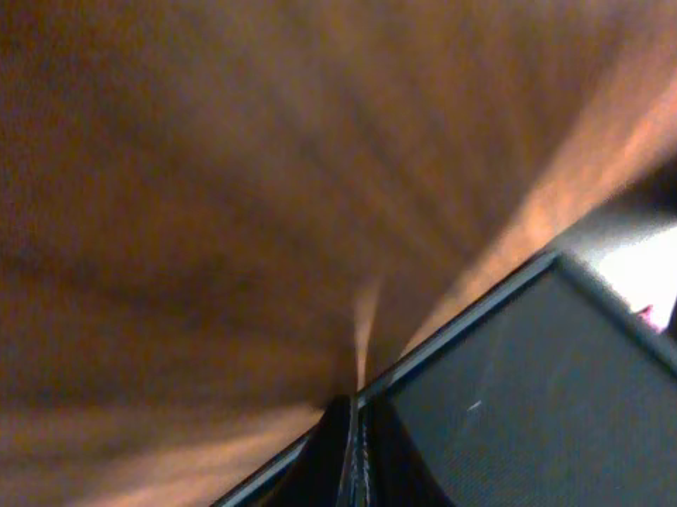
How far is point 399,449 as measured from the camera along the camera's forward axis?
0.067 metres

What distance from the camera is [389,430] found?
0.242 feet

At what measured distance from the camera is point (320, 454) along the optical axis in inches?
2.62

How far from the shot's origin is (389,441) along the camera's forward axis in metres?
0.070
